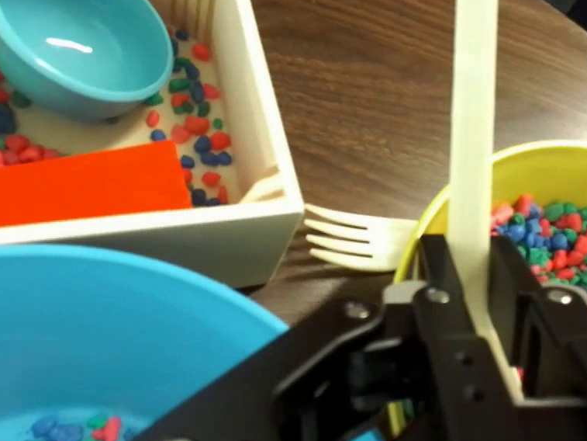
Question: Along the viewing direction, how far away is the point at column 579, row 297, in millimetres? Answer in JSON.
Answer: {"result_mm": 122}

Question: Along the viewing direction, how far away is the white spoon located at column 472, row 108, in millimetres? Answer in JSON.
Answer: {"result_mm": 148}

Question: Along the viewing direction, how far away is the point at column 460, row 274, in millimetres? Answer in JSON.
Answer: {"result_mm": 155}

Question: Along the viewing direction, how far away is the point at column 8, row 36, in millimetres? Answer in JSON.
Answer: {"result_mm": 186}

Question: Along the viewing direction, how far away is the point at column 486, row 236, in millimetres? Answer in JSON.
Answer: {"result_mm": 153}

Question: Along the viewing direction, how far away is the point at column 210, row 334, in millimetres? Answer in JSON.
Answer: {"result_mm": 152}

